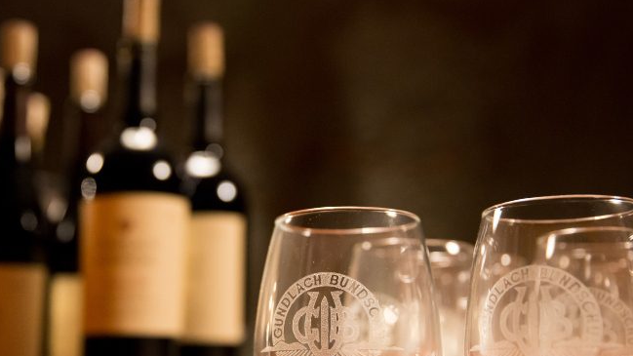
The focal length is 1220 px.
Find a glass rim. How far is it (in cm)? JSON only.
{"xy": [563, 199], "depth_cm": 56.3}
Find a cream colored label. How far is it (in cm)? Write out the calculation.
Pixel: (135, 263)
Edges: (133, 335), (137, 193)
Apparent size = √((137 - 133)² + (335 - 193)²) = 142 px
Physical size ≈ 8.9 cm
Distance = focal length × physical size / apparent size = 1220 × 8.9 / 142 = 76.5 cm
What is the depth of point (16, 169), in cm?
98.4
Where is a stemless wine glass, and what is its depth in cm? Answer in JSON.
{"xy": [346, 334], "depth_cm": 55.6}
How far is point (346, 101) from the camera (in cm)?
108.2
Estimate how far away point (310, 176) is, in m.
1.090
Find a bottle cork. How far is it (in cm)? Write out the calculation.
Pixel: (89, 78)
Edges: (88, 48), (89, 110)
Apparent size = √((89 - 88)² + (110 - 48)²) = 62 px
Physical size ≈ 5.2 cm
Distance = focal length × physical size / apparent size = 1220 × 5.2 / 62 = 102.3 cm
